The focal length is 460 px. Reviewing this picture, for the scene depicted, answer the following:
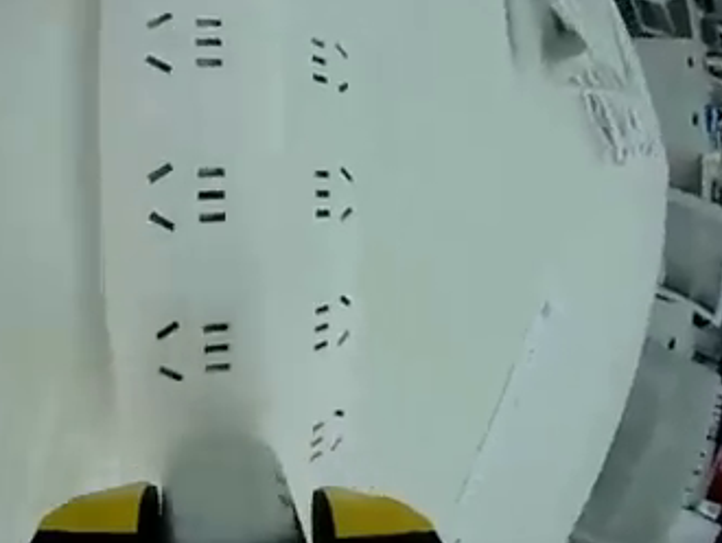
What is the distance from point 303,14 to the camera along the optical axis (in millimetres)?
161

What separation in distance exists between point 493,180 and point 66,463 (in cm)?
26.3

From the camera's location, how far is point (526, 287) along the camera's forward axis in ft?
1.068

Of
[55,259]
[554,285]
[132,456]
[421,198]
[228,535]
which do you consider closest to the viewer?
[228,535]

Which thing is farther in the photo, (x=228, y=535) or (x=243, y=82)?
(x=243, y=82)

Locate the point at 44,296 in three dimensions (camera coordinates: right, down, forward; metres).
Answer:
(-0.094, 0.007, 0.116)

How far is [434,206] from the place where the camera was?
23.5 centimetres

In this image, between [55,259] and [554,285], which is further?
[554,285]

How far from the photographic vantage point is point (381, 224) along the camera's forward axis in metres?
0.209

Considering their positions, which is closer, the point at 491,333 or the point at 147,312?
the point at 147,312

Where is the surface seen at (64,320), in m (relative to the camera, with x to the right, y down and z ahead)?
(-0.091, 0.015, 0.121)

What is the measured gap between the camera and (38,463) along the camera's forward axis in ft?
0.388

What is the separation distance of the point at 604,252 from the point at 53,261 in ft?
1.685

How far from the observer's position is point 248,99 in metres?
0.132

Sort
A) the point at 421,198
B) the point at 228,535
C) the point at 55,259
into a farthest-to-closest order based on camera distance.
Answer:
the point at 421,198 → the point at 55,259 → the point at 228,535

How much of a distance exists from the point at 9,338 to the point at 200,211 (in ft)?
0.236

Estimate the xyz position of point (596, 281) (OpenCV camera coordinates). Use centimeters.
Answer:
(26.0, 0.8, 45.9)

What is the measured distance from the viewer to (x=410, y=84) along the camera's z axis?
8.32 inches

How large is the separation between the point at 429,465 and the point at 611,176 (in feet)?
1.256

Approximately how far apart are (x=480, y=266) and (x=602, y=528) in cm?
83.3

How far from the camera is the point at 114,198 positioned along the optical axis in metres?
0.122

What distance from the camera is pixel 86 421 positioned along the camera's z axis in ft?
0.425

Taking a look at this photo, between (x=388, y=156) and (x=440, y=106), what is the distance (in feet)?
0.168
